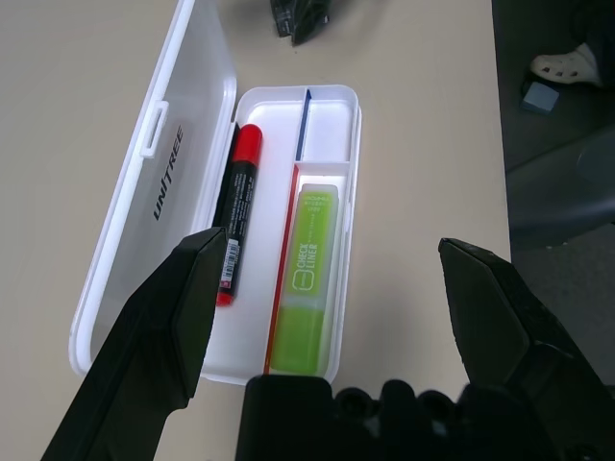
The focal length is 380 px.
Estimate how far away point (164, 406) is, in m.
0.09
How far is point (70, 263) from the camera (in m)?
0.26
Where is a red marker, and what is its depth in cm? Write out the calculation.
Pixel: (246, 156)
Edges: (222, 213), (248, 217)
Apparent span = sqrt((248 - 222)**2 + (217 - 213)**2) = 26 px
Real span ~ 1.7 cm
Depth = focal length * real span / apparent span = 380 * 1.7 / 26 = 24.8 cm
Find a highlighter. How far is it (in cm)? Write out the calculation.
Pixel: (298, 333)
Edges: (284, 275), (327, 281)
Apparent span = sqrt((327 - 284)**2 + (281 - 275)**2) = 43 px
Real span ~ 2.5 cm
Depth = focal length * real span / apparent span = 380 * 2.5 / 43 = 22.1 cm
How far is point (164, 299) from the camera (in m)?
0.09
